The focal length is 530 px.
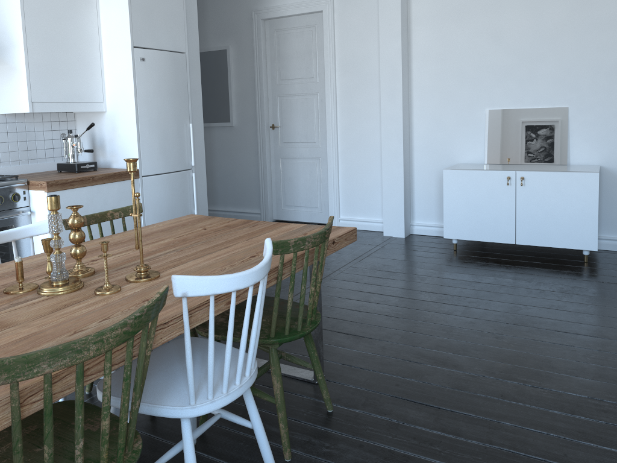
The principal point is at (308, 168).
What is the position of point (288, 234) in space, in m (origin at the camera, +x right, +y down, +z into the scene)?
(-0.09, 0.30, 2.39)

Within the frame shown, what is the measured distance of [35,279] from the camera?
184 centimetres

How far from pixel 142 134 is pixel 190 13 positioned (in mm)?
1259

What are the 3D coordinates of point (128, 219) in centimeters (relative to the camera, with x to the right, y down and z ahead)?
(-137, 39, 403)

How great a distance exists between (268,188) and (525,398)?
4267 millimetres

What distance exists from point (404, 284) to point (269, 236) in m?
1.79

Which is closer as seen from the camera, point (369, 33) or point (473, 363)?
point (473, 363)

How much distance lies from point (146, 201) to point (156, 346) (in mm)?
2925

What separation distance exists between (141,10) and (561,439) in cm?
379

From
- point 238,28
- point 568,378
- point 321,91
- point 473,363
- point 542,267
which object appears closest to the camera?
point 568,378

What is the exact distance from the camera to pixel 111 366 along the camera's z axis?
126 cm

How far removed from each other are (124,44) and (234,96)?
2.39m

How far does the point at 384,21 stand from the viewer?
5.15m

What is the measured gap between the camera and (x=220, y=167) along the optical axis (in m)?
6.58

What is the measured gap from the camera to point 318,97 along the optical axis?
19.3 feet

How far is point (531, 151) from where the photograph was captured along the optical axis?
4.76 m

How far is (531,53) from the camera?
4.72m

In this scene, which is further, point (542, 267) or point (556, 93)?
point (556, 93)

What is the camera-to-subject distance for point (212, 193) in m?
6.69

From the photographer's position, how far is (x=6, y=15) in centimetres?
367

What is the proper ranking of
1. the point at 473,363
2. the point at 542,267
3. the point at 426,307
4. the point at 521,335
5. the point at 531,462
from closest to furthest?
the point at 531,462
the point at 473,363
the point at 521,335
the point at 426,307
the point at 542,267

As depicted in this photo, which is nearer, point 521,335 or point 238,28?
point 521,335

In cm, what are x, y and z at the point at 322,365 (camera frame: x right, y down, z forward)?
(6, 93, 252)
